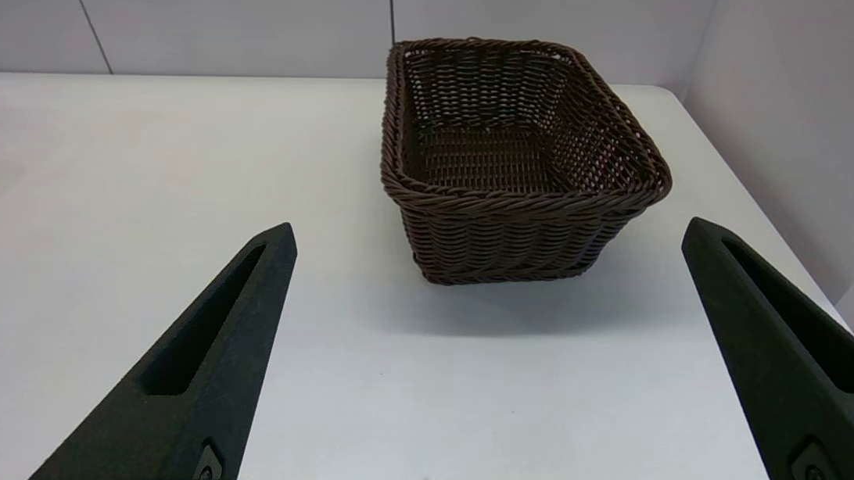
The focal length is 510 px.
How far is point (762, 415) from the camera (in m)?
0.093
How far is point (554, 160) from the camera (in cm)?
51.4
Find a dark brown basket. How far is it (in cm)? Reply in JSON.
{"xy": [515, 157], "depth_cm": 53.5}
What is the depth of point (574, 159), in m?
0.472
